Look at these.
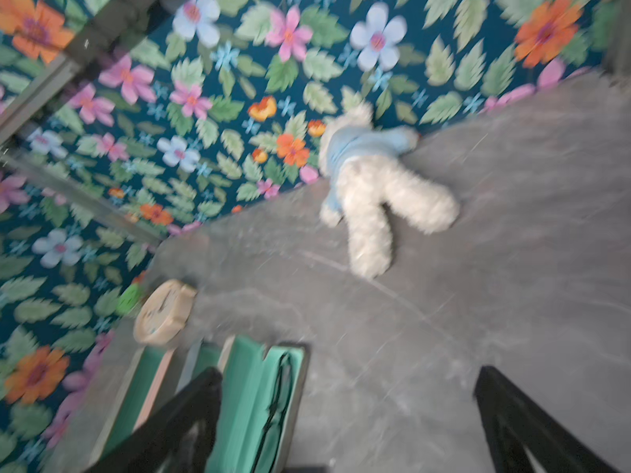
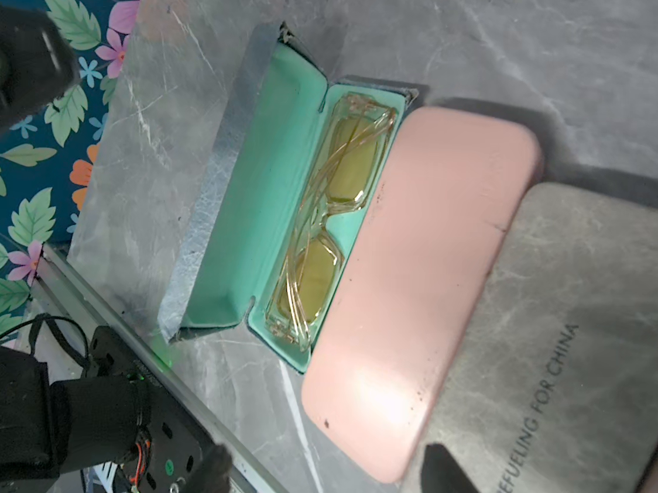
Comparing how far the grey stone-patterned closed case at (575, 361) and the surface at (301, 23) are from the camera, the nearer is the grey stone-patterned closed case at (575, 361).
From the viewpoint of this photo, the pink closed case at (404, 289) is 185 mm away.
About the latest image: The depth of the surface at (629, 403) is 135 mm.
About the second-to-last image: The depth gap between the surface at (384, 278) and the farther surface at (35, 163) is 317 mm.
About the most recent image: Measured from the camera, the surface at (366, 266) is 198 mm away.
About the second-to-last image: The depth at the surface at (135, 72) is 500 mm.
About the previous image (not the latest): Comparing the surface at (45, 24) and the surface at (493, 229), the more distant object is the surface at (45, 24).
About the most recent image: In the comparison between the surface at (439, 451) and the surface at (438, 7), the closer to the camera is the surface at (439, 451).
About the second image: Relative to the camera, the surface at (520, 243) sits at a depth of 159 mm.
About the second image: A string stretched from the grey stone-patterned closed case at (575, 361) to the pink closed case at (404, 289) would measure 69 mm.
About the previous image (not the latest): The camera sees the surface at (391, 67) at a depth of 425 mm.
